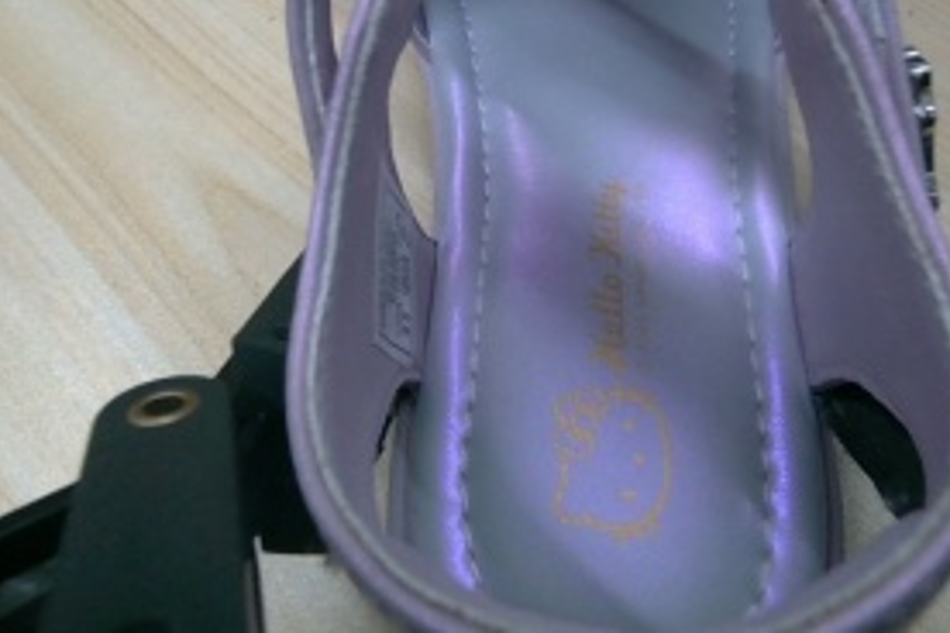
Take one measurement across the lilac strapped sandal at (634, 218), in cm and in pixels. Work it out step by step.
Actual size ≈ 5.9 cm
Endpoints: (314, 218), (934, 218)
Size in pixels = 934 - 314 = 620 px
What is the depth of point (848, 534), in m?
0.083
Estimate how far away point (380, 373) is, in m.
0.078
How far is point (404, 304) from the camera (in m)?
0.085
